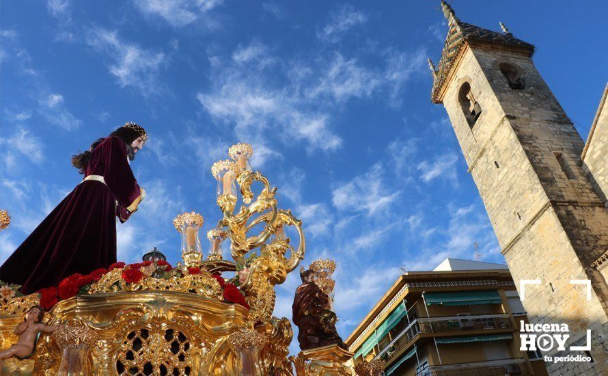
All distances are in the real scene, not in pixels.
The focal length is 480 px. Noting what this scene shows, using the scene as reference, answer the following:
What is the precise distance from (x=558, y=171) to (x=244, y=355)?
61.3 feet

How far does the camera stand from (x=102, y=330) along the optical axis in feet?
13.8

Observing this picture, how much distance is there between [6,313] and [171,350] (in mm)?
1537

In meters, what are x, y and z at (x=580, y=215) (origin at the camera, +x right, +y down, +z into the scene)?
(10.33, 1.03, 17.84)

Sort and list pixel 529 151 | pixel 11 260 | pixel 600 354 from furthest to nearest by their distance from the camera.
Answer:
pixel 529 151
pixel 600 354
pixel 11 260

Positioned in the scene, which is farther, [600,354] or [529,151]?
[529,151]

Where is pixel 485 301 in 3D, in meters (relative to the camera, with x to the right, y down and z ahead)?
(10.20, 6.39, 26.84)

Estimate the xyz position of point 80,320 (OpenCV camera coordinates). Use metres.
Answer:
(-1.95, 1.15, 4.16)

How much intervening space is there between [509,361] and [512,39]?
1699cm

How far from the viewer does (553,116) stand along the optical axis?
22.0 metres

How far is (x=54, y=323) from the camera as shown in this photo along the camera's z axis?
4.22 metres

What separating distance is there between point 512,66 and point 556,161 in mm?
6969

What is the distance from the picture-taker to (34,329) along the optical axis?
160 inches

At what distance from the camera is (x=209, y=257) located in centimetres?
652

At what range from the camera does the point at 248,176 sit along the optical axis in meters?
6.95

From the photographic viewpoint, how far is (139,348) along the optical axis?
14.3ft

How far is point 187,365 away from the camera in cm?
434

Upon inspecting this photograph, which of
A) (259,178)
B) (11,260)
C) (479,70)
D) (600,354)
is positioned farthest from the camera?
(479,70)

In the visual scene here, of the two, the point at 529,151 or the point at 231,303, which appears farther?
the point at 529,151

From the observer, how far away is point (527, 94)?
22.7 metres

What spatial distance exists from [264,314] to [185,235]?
1.97 m

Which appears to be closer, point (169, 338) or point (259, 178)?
point (169, 338)

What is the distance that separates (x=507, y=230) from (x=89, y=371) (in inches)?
772
